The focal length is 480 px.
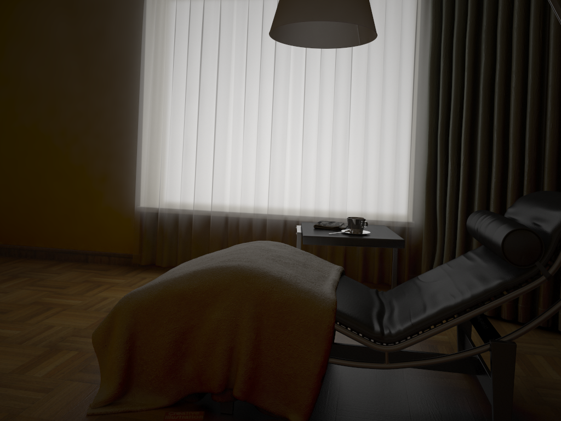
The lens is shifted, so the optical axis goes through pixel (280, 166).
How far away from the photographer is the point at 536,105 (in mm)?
2676

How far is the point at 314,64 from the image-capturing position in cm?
347

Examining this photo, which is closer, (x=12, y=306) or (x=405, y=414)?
(x=405, y=414)

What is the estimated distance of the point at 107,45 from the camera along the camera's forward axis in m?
3.85

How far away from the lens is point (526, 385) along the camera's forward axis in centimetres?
198

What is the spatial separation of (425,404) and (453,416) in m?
0.11

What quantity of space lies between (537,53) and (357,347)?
1900 mm

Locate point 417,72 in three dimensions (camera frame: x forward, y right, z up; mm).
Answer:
(3330, 941, 652)

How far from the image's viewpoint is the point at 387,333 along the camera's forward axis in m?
1.63

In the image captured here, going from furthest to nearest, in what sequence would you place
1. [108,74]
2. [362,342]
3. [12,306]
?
[108,74]
[12,306]
[362,342]

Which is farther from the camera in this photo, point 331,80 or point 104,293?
point 331,80

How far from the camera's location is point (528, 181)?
2.69 metres

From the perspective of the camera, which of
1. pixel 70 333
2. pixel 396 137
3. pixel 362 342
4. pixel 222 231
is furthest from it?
pixel 222 231

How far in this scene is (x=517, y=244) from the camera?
153 centimetres

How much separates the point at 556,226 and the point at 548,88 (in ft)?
4.56

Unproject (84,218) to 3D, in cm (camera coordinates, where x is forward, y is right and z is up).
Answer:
(390, -158, -41)

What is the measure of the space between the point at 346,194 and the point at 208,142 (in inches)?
43.1

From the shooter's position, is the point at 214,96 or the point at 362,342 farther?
the point at 214,96

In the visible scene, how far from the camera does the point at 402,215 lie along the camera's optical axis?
340cm

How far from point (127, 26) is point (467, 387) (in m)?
3.36

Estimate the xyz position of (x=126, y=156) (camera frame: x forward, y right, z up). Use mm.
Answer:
(3826, -1219, 82)

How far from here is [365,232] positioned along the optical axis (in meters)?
2.54

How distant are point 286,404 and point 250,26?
2.66 m
